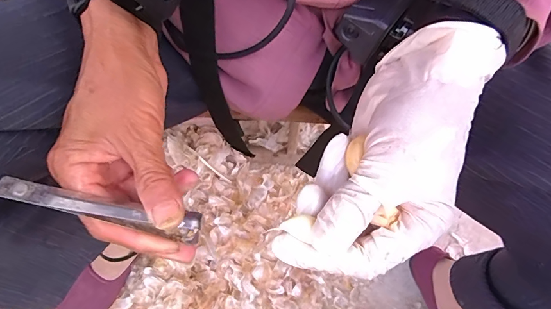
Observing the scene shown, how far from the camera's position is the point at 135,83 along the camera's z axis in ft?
0.68

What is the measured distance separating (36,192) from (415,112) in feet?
0.66

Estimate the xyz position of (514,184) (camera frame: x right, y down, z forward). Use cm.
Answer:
(16.1, 2.1, 24.7)

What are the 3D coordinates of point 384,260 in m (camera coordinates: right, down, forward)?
(0.054, 0.053, 0.180)

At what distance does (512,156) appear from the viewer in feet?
0.83

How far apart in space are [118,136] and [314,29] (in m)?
0.17

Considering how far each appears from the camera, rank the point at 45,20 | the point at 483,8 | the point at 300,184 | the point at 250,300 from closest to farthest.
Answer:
the point at 483,8
the point at 45,20
the point at 250,300
the point at 300,184

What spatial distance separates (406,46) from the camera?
0.679 feet

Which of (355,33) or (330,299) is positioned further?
(330,299)

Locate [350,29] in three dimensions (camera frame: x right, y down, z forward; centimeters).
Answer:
(4.8, -8.0, 23.6)

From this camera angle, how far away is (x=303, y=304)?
0.59 m

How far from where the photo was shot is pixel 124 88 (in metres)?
0.20

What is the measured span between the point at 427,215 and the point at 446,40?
88mm

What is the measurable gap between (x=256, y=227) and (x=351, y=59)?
1.197 ft

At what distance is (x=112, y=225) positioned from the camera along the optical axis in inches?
8.05

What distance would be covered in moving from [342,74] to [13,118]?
0.24 metres

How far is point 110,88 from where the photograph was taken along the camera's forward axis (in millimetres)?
204

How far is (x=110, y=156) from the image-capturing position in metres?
0.21

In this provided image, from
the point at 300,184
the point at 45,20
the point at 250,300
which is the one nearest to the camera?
the point at 45,20

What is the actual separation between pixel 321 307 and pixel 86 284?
367 millimetres

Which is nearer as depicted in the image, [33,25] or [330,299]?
[33,25]

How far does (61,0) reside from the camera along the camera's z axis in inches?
10.30

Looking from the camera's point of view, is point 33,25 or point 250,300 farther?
point 250,300
